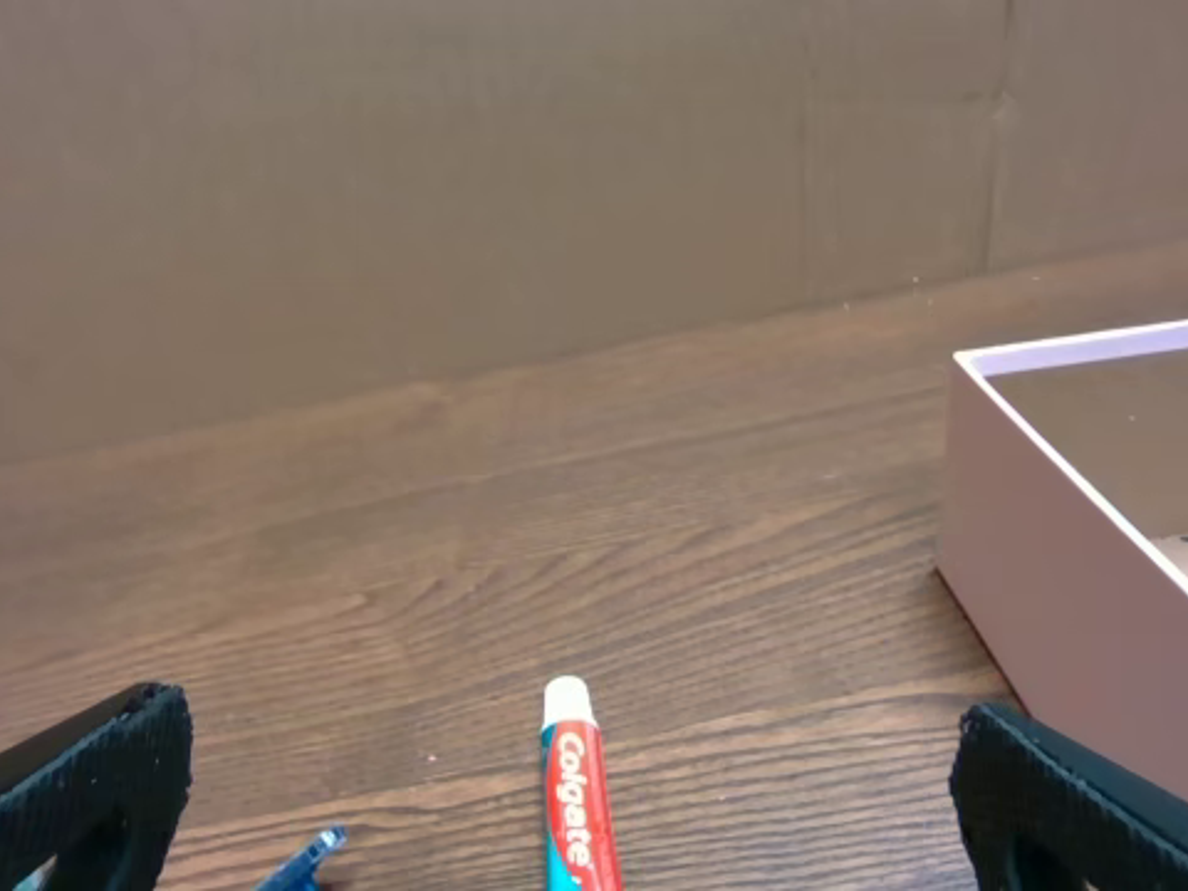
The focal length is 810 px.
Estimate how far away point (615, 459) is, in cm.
47.4
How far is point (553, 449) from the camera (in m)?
0.495
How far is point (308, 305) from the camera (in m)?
0.570
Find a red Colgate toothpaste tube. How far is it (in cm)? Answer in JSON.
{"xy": [580, 840], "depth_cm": 24.7}
